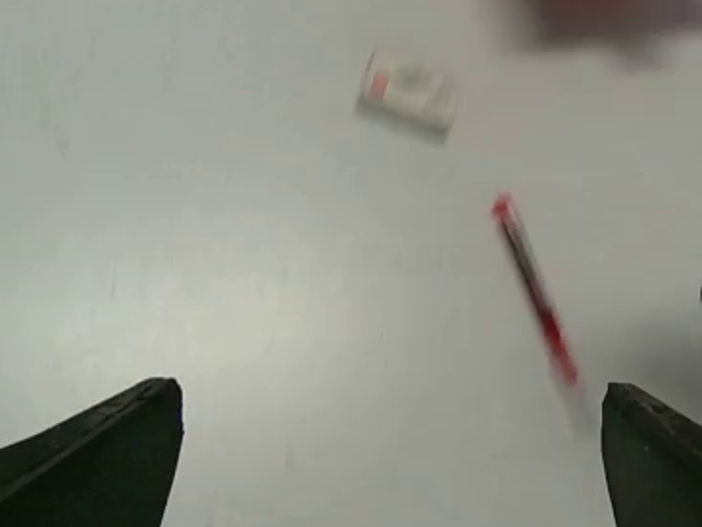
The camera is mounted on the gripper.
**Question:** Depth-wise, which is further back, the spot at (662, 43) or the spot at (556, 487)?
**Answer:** The spot at (662, 43) is more distant.

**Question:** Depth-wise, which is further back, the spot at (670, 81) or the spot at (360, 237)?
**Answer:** The spot at (670, 81) is more distant.

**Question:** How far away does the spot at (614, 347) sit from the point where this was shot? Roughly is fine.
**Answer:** Around 44 cm.

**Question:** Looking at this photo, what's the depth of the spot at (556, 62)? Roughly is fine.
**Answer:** It's roughly 50 cm from the lens.

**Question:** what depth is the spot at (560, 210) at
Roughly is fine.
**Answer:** It's roughly 46 cm from the lens.

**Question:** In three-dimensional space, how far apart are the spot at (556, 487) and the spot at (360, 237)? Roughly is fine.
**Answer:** That's roughly 18 cm.

